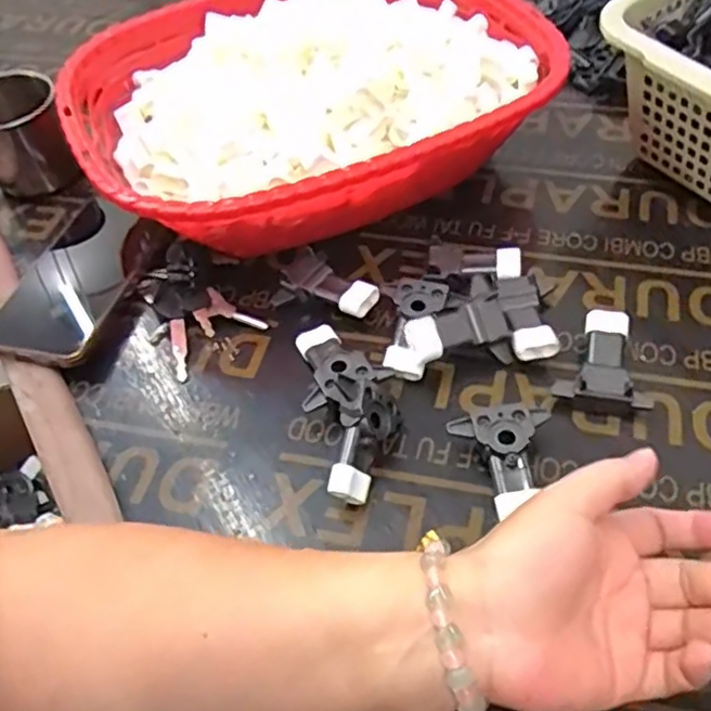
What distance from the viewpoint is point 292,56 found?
0.517 metres

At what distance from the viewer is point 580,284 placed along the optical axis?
49.4 cm

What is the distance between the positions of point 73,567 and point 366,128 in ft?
1.099

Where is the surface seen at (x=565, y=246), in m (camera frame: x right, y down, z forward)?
(0.153, -0.079, 0.517)

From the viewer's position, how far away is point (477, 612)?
0.266 metres

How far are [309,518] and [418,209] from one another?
10.48 inches

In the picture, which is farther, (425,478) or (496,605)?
(425,478)

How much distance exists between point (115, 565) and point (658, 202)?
1.481ft

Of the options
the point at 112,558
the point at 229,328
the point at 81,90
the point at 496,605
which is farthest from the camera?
the point at 81,90

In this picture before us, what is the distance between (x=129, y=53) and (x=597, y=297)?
40.8cm

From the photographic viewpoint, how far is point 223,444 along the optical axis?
1.415 feet

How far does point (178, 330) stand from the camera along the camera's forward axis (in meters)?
0.487

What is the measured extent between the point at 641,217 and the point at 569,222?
53 mm

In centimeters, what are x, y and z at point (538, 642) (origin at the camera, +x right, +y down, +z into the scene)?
(7.1, 11.1, 26.6)

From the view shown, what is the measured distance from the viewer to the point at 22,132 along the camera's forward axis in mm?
568

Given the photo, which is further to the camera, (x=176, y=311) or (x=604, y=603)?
(x=176, y=311)

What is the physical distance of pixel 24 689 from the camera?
29.7cm

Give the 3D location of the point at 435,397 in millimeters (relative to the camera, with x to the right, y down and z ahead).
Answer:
(51, 27, 448)

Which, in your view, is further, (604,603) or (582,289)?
(582,289)

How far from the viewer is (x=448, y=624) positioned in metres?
0.265

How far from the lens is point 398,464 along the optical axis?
0.415m

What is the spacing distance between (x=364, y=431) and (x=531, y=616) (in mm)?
156

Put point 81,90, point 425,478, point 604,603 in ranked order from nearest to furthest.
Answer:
point 604,603 < point 425,478 < point 81,90
